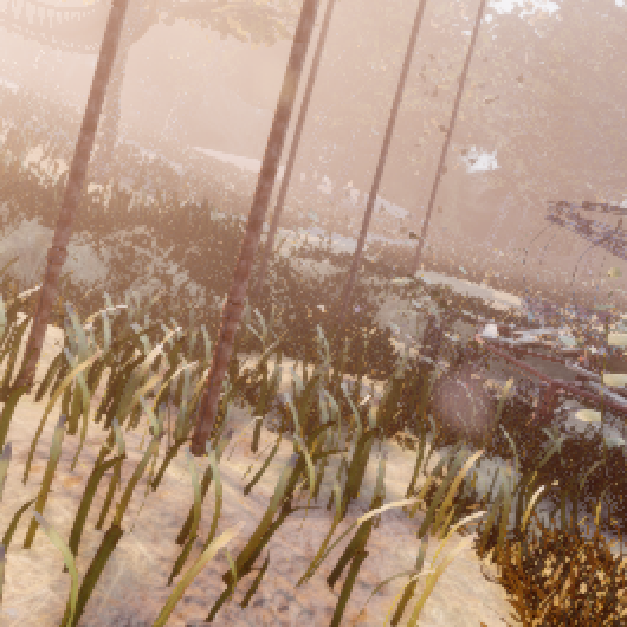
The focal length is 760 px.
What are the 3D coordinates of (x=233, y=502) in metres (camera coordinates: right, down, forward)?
(-0.65, 1.54, 6.68)

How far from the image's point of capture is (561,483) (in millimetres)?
10861

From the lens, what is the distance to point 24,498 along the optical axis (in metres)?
5.64

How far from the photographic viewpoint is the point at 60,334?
34.9ft

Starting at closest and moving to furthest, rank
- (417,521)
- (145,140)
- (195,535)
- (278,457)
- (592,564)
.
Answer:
(195,535), (592,564), (417,521), (278,457), (145,140)

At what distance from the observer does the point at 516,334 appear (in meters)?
19.1

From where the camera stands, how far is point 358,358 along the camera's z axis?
15278 millimetres

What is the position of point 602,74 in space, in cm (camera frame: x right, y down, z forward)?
(2753, -2289, 6816)

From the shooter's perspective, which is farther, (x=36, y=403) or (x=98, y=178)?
(x=98, y=178)

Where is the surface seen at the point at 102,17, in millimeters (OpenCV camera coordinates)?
(-8846, -12627, 31225)

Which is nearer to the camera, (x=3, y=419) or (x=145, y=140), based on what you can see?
(x=3, y=419)

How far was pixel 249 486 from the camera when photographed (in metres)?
7.08

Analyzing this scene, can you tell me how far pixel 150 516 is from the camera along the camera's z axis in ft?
19.5

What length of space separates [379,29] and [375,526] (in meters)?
69.5

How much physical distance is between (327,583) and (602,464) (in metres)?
6.06

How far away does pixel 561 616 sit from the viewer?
6.54 metres

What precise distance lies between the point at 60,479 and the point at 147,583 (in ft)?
3.73

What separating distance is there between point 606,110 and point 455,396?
67758mm

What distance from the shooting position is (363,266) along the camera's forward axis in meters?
24.7

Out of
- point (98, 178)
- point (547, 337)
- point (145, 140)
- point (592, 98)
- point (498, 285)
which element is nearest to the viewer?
point (547, 337)

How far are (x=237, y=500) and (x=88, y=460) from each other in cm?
132

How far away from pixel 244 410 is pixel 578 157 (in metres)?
64.7

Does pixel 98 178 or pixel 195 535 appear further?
pixel 98 178
